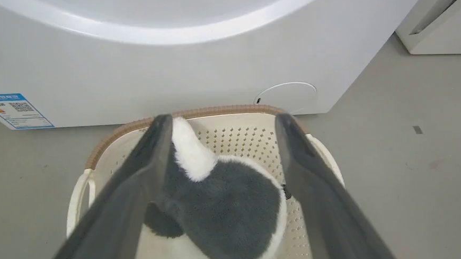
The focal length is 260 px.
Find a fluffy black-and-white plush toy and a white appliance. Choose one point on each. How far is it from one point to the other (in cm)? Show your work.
Fluffy black-and-white plush toy: at (221, 202), depth ≈ 32.9 cm
White appliance: at (94, 23), depth ≈ 30.4 cm
Difference in the image plane ≈ 26.6 cm
Depth difference = 32.9 − 30.4 = 2.5 cm
Straight-line distance = √(difference in the image plane² + depth difference²) = √(26.6² + 2.5²) = 26.7 cm
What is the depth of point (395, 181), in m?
0.496
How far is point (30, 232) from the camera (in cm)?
40.3
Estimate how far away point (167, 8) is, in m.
0.306
